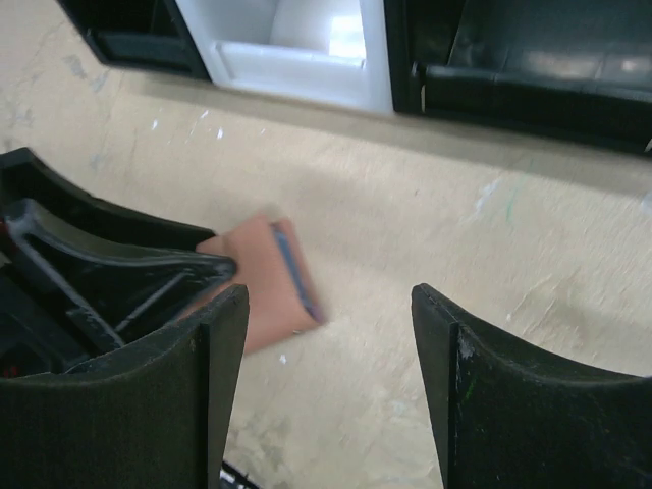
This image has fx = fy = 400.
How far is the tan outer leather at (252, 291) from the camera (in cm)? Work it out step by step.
Physical span ≈ 7.9 cm
Endpoints: (229, 232), (273, 341)
Apparent span = sqrt((273 - 229)^2 + (341 - 232)^2) = 118 px
Distance from the camera = focal length * physical span / apparent span = 400 * 7.9 / 118 = 26.8 cm
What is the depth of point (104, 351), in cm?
20.7
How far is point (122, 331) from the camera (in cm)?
21.5
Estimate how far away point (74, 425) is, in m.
0.053
